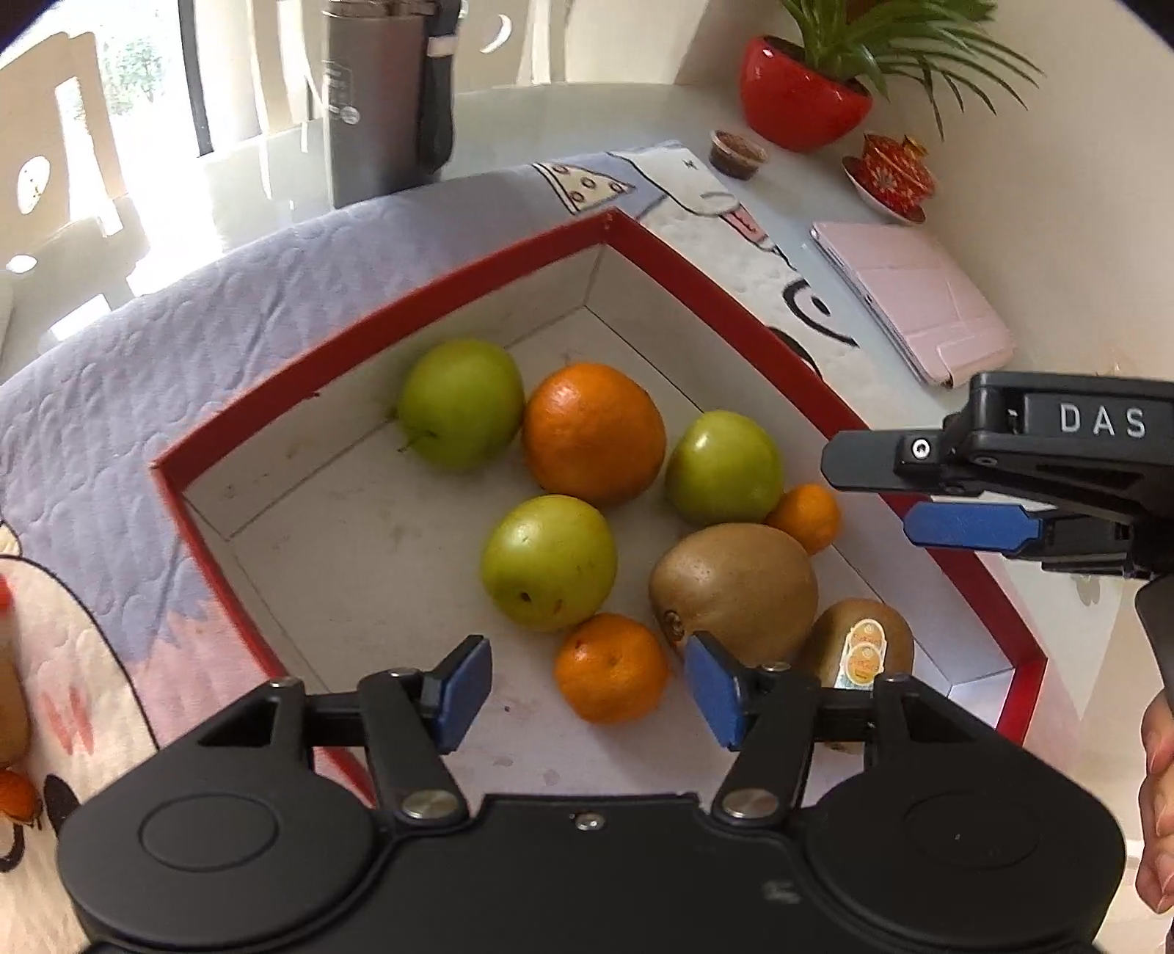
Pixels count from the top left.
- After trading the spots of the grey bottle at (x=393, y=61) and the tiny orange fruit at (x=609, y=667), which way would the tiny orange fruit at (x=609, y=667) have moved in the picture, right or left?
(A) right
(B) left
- (B)
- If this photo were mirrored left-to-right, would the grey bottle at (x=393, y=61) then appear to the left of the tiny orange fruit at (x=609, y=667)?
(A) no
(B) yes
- (A)
